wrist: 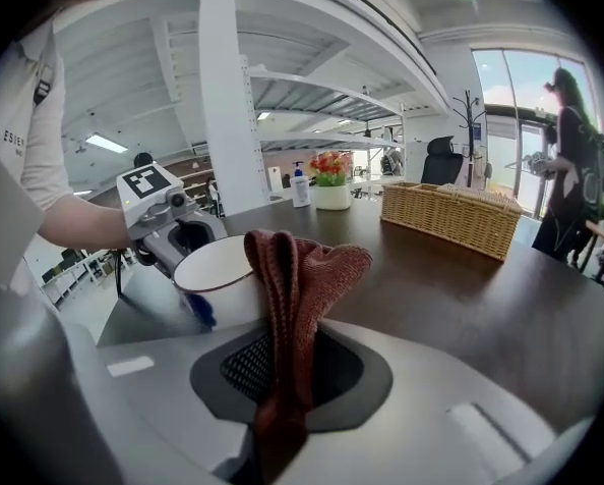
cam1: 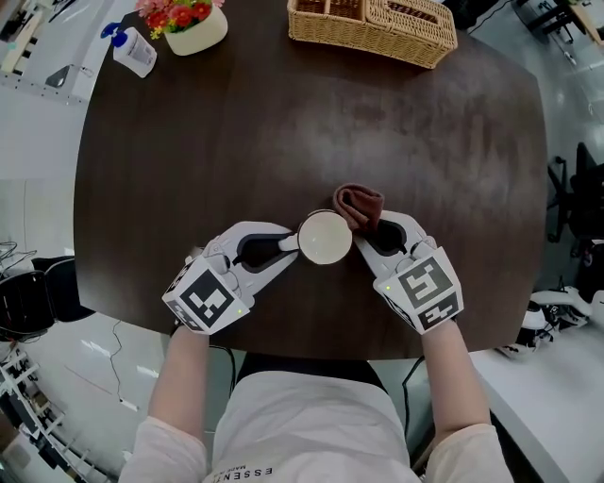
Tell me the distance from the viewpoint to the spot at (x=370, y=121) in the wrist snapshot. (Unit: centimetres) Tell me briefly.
Roughly 207.9 cm.

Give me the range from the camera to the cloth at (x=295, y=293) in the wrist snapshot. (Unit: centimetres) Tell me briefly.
Maybe 8.7 cm.

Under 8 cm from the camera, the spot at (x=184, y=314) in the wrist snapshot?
no

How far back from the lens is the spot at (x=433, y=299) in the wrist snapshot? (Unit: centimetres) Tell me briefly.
The camera is 14.9 cm from the spot at (x=433, y=299) in the wrist snapshot.

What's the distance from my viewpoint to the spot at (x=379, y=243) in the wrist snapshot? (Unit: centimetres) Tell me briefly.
Approximately 28.3 cm.

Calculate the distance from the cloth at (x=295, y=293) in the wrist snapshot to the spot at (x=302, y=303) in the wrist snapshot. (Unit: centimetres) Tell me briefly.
0.7 cm or so.

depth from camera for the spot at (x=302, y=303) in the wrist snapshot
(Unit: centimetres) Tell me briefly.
About 8.5 cm from the camera.

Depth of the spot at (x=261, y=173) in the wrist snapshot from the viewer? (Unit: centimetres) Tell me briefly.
The camera is 83.7 cm from the spot at (x=261, y=173) in the wrist snapshot.

